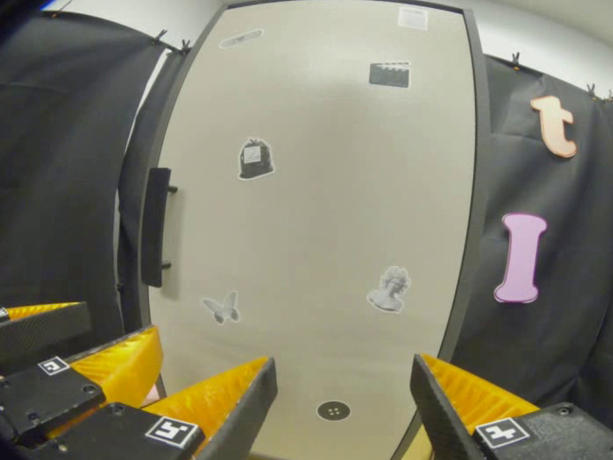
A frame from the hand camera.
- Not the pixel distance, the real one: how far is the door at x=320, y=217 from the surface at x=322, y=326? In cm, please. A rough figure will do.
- 14 cm
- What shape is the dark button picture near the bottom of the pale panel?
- Round, slightly oval
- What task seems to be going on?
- The gripper seems to be facing a closed door-like panel with a handle, perhaps to open it.
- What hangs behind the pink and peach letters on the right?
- Black fabric or sheeting
